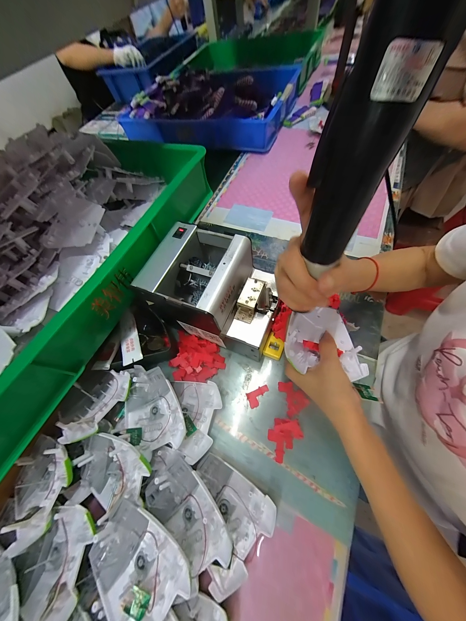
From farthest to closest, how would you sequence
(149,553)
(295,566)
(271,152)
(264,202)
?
(271,152) > (264,202) > (295,566) > (149,553)

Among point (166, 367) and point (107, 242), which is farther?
point (166, 367)

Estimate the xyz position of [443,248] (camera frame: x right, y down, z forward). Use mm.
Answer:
(274, -81, 261)

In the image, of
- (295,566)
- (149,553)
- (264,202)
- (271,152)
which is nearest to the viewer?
(149,553)

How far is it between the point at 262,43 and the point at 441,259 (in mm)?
1138

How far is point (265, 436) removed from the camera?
29.0 cm

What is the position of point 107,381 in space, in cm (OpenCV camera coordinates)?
(-19.9, 11.3, 32.0)

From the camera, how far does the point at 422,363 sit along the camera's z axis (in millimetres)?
245

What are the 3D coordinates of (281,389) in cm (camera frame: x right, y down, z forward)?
(7.6, 12.4, 31.3)

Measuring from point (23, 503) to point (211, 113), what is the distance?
0.947m

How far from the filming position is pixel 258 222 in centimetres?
47.9

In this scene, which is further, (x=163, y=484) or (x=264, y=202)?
(x=264, y=202)

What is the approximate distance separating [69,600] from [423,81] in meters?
0.487

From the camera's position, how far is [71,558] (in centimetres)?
22.3

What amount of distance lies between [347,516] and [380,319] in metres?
0.283

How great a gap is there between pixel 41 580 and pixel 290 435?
33.1 cm

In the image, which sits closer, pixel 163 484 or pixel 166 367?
pixel 163 484

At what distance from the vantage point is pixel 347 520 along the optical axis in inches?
9.51

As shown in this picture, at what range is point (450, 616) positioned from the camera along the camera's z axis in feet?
0.580

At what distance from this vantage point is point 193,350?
332 mm

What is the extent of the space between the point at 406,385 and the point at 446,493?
115 mm

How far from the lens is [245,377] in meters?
0.330

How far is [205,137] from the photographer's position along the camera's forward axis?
2.064 feet
